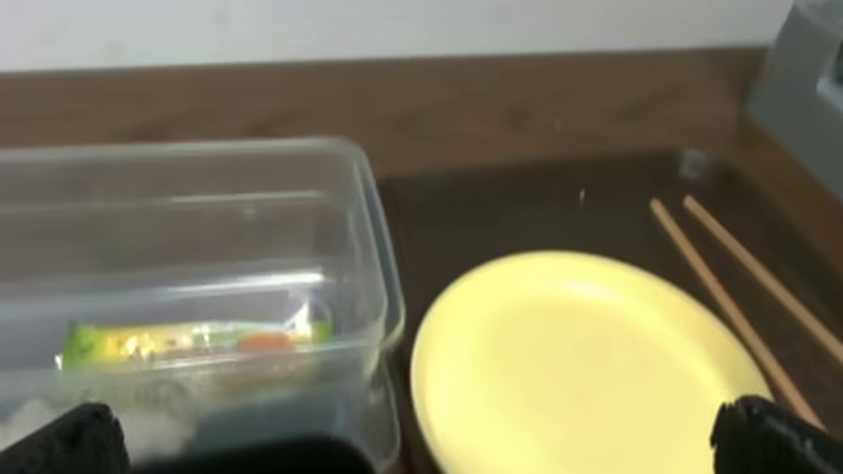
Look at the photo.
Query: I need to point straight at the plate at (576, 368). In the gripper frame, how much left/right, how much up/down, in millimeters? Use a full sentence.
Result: The in-plane displacement from the gripper axis to the plate at (576, 368) amounts to 87 millimeters to the right and 184 millimeters down.
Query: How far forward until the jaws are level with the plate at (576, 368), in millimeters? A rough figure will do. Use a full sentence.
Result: Projected onto the approach axis, the distance from the fingertips to the plate at (576, 368) comes to 230 millimeters.
